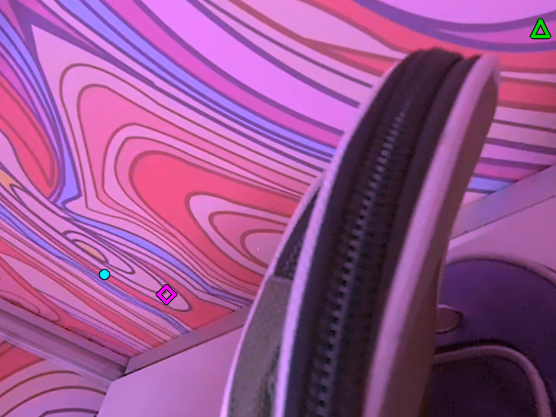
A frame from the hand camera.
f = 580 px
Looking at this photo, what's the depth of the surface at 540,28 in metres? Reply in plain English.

Looks like 0.259 m.

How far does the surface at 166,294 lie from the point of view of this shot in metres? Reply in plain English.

I'd say 0.623 m.

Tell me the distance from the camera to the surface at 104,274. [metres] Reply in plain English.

It's 0.637 m away.

